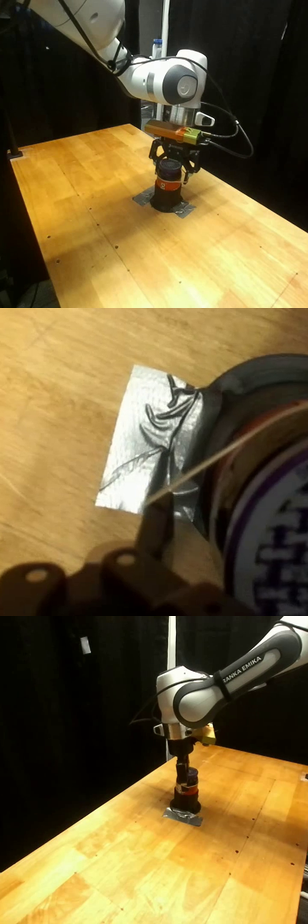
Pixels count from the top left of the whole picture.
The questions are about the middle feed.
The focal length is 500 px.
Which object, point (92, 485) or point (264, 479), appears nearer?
point (264, 479)

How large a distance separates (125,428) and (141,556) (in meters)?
0.129

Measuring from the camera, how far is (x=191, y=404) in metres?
0.236

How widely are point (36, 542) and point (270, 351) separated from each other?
0.482 feet

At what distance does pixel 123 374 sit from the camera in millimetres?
238

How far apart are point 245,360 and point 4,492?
0.132m

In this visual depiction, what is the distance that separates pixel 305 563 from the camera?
106 mm

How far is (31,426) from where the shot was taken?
247 mm

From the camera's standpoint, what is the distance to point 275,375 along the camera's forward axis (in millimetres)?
228

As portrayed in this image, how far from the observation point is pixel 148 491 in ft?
0.809

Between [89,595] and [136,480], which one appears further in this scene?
[136,480]

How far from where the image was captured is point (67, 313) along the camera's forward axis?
0.235 metres

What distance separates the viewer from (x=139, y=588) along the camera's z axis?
0.107m

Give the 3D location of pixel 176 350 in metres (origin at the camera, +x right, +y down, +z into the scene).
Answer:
(0.011, -0.052, 0.234)

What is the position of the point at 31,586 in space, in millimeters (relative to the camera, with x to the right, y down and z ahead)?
(-25, 25, 108)
